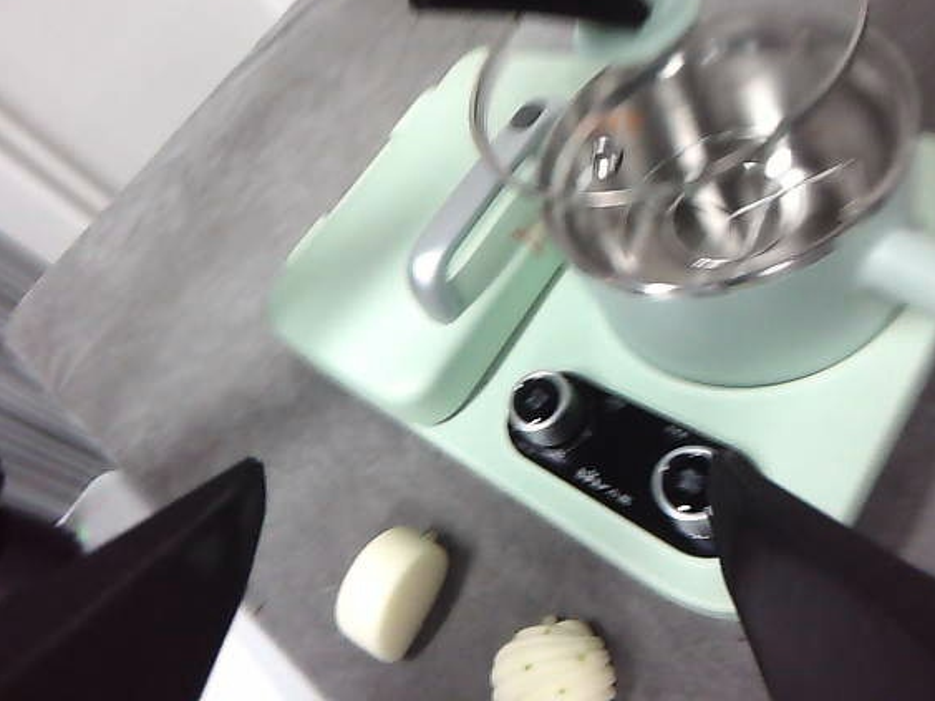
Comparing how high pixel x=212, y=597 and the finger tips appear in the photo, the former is lower.
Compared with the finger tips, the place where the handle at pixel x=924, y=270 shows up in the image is higher.
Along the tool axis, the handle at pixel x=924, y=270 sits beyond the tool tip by 15.2 cm.
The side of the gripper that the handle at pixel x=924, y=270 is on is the right.
